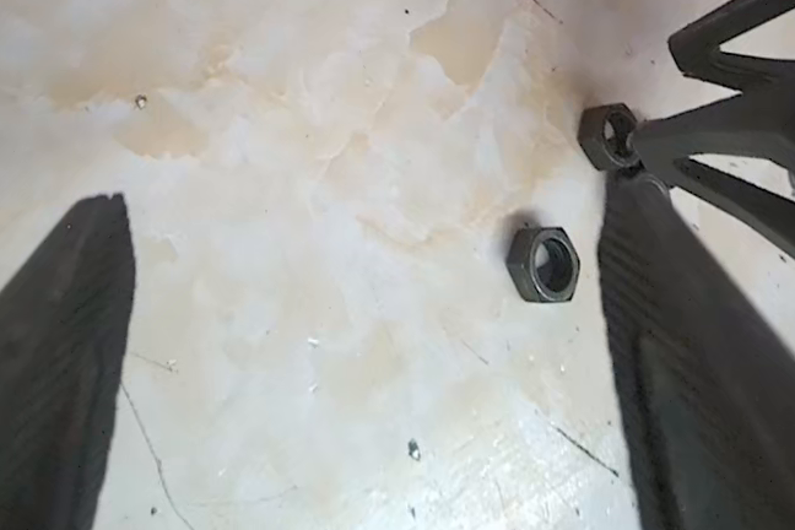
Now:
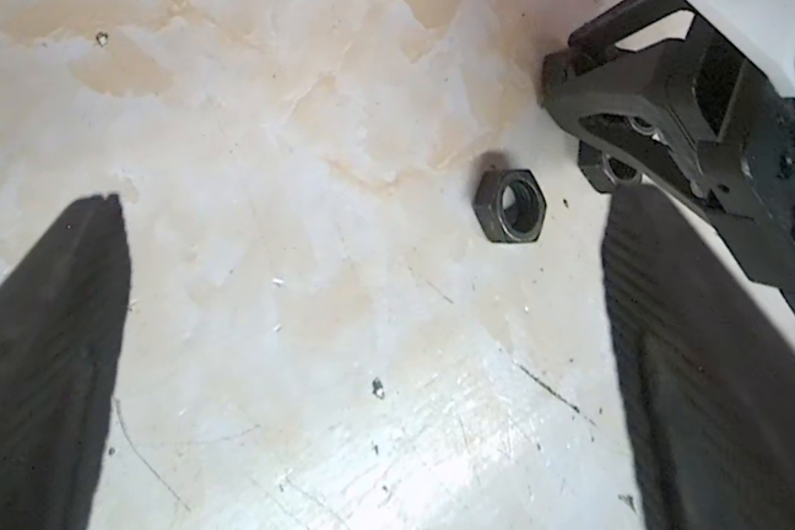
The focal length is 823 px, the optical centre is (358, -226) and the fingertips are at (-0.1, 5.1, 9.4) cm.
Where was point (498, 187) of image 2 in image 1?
[530, 245]
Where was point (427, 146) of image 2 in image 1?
[459, 204]
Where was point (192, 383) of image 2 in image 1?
[230, 443]
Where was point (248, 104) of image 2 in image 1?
[282, 164]
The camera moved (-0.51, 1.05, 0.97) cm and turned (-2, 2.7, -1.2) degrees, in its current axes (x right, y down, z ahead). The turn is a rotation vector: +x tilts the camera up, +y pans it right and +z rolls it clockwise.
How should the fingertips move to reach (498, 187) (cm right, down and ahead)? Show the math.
Match in image 1: (530, 245)
Lens distortion: small, but non-square pixels can throw off triangulation
Depth by eye ≈ 27.1 cm
Right of the camera ≈ 4.6 cm
Down from the camera ≈ 12.7 cm
Offset = (right, down, depth) - fingertips = (4.6, 12.7, 27.1) - (-0.1, 5.1, 9.4) = (4.7, 7.6, 17.7) cm
Is that point where the fingertips would close? no
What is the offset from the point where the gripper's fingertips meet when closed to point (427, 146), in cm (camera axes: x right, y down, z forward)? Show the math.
Match in image 1: (459, 204)
Lens distortion: small, but non-square pixels can throw off triangulation
Depth by eye ≈ 27.6 cm
Right of the camera ≈ 2.3 cm
Down from the camera ≈ 11.7 cm
Offset = (right, down, depth) - fingertips = (2.3, 11.7, 27.6) - (-0.1, 5.1, 9.4) = (2.4, 6.6, 18.2) cm
Is that point where the fingertips would close? no
